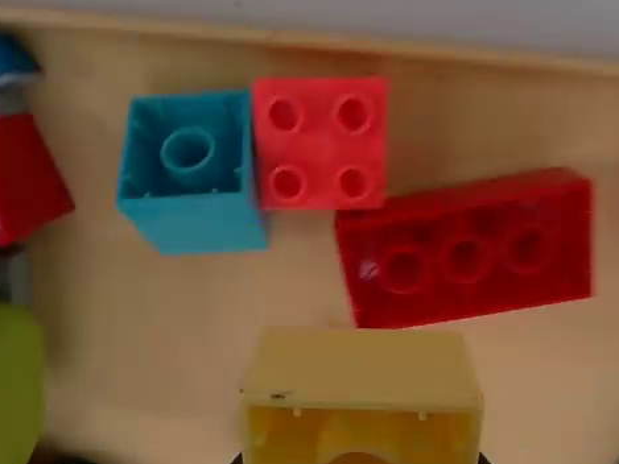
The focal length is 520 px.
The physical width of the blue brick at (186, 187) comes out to 3 cm.
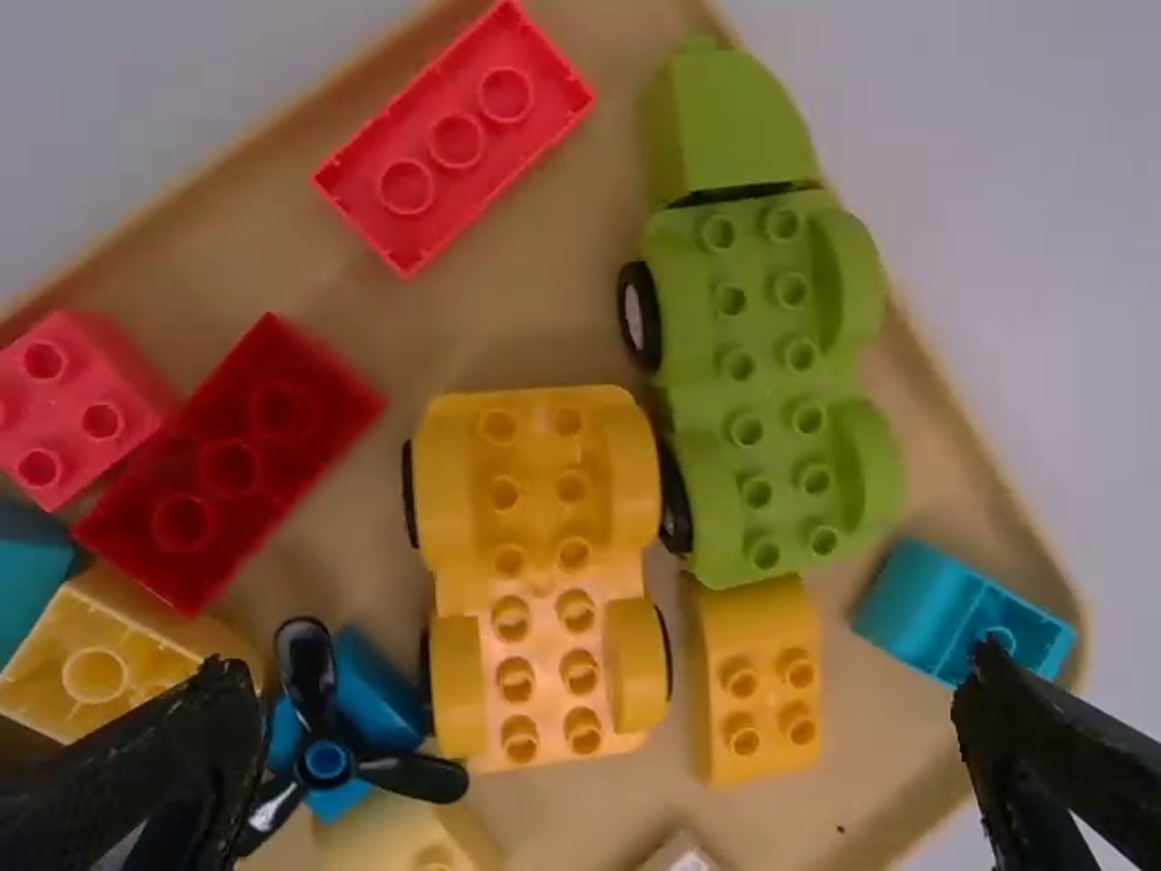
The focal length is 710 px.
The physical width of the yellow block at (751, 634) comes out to 3 cm.
